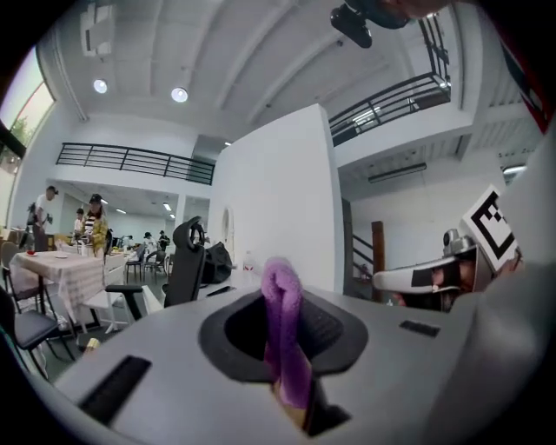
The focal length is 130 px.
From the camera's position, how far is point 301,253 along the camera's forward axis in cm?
75.3

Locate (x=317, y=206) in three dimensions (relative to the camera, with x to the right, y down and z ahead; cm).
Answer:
(21.3, -8.4, 70.8)

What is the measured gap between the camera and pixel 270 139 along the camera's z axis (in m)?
1.23

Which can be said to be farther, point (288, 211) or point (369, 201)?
point (369, 201)

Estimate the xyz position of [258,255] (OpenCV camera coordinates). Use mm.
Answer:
(-181, 296, 1125)

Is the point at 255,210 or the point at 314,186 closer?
the point at 314,186

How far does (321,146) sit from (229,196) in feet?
5.52

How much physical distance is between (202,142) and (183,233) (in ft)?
18.06

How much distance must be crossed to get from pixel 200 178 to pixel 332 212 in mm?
4427

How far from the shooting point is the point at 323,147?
70.7 centimetres

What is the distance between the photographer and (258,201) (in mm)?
1244

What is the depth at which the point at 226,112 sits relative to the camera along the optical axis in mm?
4238

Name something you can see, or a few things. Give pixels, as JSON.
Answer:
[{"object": "purple cloth", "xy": [282, 335]}]

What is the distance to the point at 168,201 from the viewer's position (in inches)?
144.10

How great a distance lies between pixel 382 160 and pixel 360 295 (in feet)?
8.25

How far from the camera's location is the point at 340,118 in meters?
2.45

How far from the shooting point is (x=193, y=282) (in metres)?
0.41

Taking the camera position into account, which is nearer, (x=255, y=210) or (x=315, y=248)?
(x=315, y=248)
